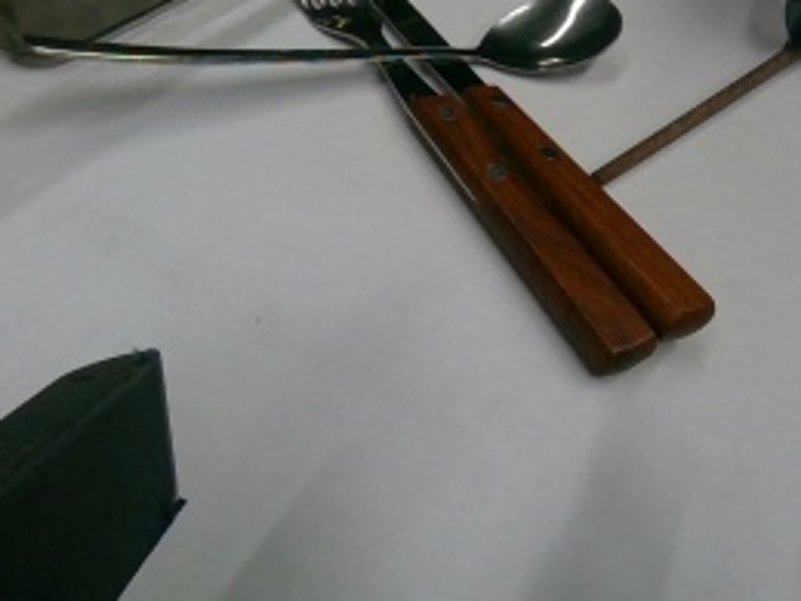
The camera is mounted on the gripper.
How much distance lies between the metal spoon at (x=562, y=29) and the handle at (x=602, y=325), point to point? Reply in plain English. Roughly 126 mm.
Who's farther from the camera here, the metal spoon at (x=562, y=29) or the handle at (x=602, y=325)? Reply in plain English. The metal spoon is more distant.
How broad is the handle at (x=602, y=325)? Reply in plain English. I'd estimate 15 mm.
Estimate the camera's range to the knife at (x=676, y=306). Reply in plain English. Close to 149 mm.
